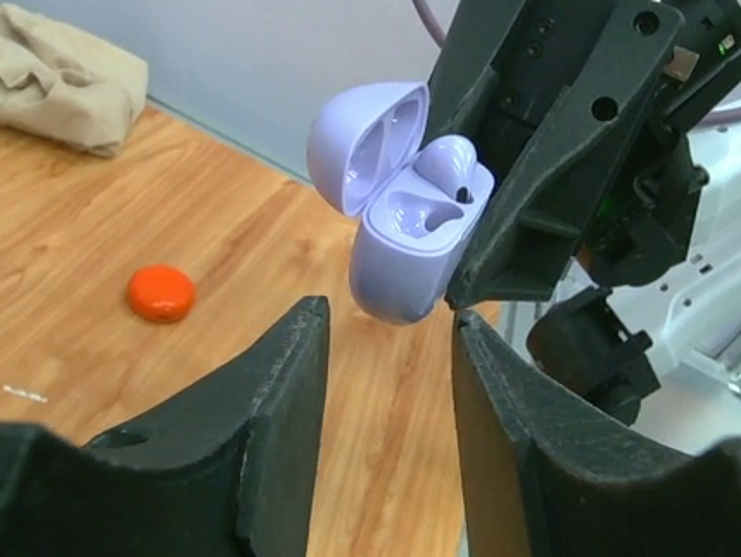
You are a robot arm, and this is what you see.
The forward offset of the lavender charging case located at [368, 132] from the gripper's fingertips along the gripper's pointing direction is 2.3 cm.
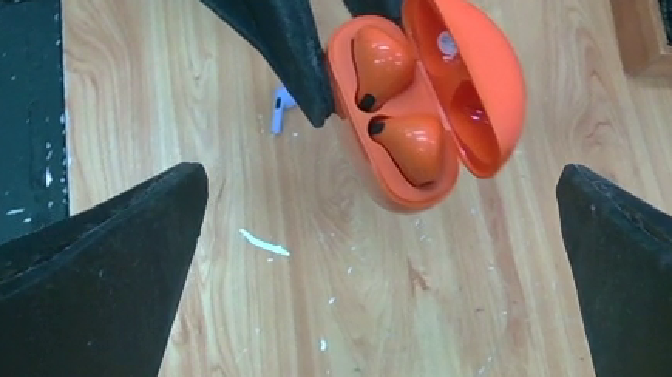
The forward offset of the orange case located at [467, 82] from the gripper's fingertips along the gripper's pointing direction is 1.1 cm.
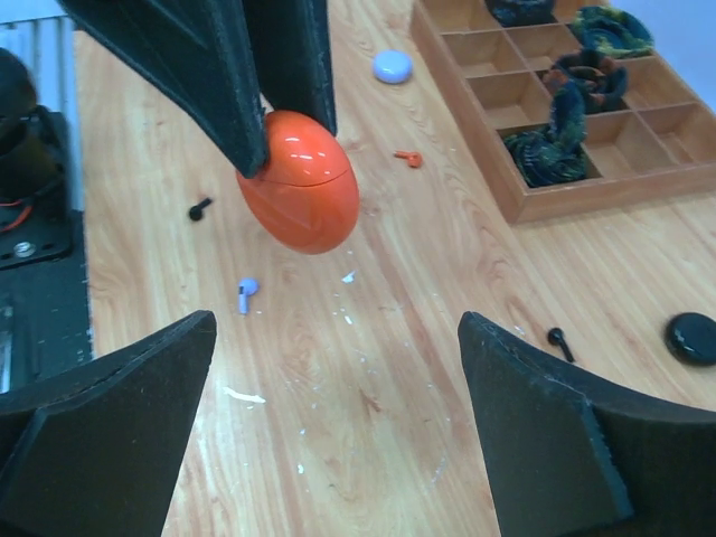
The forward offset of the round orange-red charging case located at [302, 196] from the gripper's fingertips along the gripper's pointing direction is 1.8 cm.
